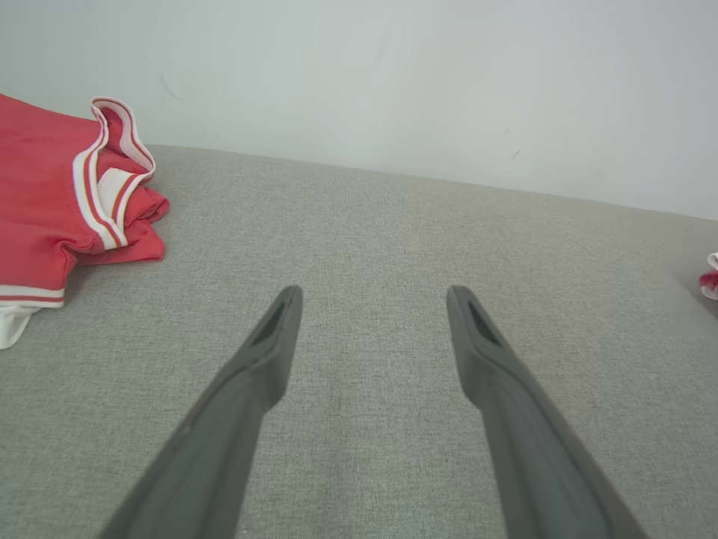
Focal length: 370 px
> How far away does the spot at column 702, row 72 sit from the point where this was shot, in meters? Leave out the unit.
0.539
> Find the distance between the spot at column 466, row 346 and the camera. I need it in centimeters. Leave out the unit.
8.4
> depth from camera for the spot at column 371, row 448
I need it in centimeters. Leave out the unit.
19.9
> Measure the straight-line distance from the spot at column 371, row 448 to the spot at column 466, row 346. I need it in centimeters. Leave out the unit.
14.1
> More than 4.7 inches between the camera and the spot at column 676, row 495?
Yes
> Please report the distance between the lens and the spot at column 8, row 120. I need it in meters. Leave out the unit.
0.276
